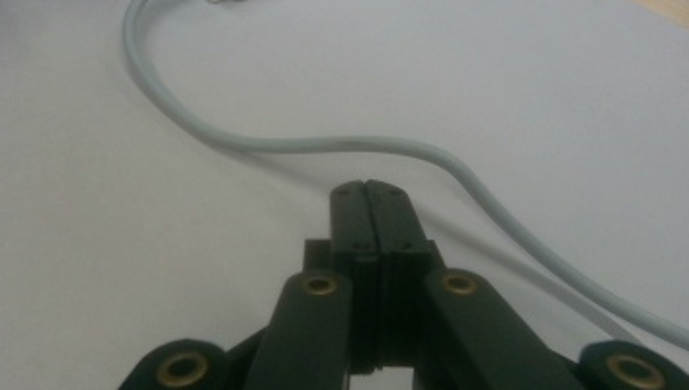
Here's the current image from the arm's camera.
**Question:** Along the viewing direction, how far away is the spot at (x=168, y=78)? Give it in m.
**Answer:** 0.233

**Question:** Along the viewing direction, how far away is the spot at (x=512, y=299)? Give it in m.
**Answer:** 0.187

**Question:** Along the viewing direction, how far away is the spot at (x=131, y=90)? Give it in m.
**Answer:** 0.225

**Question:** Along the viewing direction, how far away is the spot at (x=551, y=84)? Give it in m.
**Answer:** 0.269

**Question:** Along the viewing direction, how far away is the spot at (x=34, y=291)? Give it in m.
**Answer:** 0.162

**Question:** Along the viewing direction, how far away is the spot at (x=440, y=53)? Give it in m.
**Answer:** 0.274

